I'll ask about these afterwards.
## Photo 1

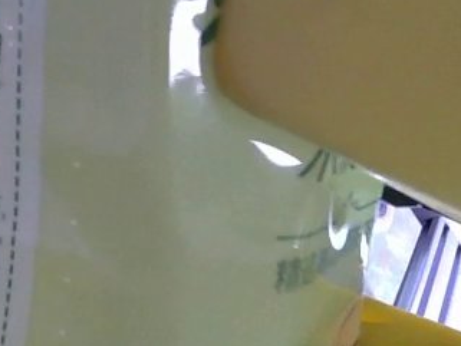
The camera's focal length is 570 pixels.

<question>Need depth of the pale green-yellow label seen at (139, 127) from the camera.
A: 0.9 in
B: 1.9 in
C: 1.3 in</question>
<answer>B</answer>
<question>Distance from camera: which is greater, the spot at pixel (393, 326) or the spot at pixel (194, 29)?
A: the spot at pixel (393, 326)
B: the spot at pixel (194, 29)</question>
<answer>A</answer>
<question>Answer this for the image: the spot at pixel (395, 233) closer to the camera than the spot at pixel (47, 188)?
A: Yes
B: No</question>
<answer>B</answer>
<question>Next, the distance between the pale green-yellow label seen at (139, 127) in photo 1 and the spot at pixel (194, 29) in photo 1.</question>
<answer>0.4 in.</answer>
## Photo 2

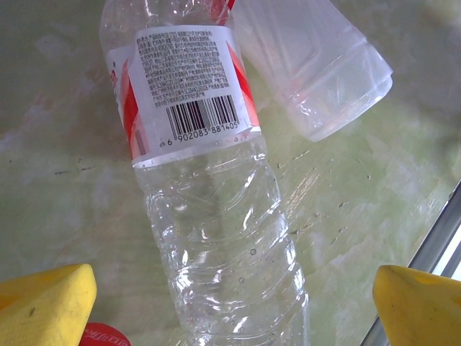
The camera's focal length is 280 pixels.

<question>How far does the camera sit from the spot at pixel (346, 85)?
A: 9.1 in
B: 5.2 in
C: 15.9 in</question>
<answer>B</answer>
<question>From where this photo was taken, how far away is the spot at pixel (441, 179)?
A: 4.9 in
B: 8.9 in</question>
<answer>B</answer>
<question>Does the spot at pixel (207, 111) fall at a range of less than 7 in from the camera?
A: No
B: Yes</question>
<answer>B</answer>
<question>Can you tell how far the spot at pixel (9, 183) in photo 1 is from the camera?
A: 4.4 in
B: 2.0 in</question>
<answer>B</answer>
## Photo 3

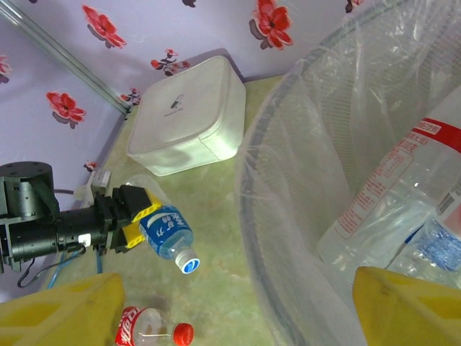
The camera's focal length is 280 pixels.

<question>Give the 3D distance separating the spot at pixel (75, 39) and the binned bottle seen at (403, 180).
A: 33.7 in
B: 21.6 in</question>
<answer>A</answer>
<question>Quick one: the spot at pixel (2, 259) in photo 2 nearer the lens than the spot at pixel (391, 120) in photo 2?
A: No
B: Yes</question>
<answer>B</answer>
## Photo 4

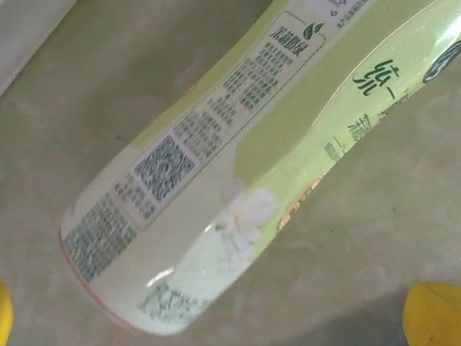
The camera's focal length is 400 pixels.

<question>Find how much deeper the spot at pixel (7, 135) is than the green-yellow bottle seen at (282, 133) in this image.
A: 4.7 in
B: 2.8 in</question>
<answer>B</answer>
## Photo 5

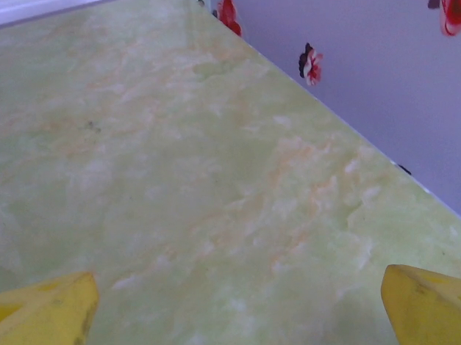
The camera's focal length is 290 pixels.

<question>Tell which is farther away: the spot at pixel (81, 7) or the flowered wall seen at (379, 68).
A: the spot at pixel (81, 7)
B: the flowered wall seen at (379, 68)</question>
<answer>A</answer>
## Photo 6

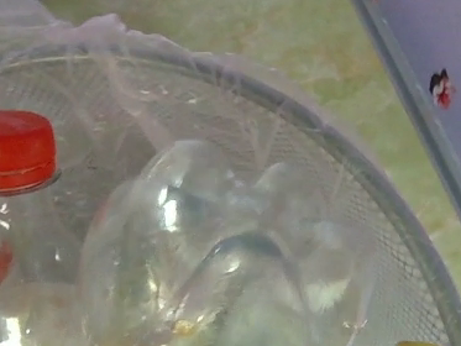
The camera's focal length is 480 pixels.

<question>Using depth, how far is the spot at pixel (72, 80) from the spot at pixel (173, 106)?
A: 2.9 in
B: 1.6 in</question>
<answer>B</answer>
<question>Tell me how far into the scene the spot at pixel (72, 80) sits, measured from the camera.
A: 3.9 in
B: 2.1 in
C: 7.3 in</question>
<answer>C</answer>
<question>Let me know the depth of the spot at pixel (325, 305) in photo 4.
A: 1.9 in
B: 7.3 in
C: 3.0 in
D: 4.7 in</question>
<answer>B</answer>
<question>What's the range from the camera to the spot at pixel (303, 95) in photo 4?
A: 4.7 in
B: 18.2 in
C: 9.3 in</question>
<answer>A</answer>
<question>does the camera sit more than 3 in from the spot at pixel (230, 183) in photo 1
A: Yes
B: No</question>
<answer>B</answer>
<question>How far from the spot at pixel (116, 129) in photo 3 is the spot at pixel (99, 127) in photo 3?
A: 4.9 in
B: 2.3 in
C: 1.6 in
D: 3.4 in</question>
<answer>B</answer>
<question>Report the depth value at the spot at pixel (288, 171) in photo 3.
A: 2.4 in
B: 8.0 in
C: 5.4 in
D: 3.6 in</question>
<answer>B</answer>
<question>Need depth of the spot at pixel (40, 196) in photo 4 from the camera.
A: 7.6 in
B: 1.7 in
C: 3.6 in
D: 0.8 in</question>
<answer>A</answer>
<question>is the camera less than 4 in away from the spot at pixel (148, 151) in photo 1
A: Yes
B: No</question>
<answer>A</answer>
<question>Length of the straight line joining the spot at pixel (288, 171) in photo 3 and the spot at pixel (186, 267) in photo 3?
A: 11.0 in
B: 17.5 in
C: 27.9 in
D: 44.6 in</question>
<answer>A</answer>
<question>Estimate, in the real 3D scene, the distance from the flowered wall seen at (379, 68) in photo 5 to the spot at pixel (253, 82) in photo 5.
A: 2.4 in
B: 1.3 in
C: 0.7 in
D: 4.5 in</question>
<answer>D</answer>
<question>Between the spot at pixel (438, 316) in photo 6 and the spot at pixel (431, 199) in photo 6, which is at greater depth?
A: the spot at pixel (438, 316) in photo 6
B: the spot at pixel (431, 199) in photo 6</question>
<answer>B</answer>
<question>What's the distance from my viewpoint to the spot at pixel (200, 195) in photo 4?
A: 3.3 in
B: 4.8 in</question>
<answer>B</answer>
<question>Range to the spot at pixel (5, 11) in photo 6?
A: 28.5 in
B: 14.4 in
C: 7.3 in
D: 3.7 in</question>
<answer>C</answer>
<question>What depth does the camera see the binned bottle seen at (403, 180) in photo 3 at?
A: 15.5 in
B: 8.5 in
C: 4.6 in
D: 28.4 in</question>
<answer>B</answer>
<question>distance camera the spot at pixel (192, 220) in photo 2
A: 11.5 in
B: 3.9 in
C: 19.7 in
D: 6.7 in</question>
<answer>D</answer>
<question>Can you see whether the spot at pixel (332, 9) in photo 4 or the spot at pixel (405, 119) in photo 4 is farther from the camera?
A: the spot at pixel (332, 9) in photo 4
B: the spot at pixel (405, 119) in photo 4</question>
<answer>B</answer>
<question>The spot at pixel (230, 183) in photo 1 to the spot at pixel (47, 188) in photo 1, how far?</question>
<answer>0.7 in.</answer>
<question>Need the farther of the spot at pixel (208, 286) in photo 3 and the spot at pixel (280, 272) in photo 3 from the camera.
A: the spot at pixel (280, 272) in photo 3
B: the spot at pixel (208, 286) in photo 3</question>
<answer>B</answer>
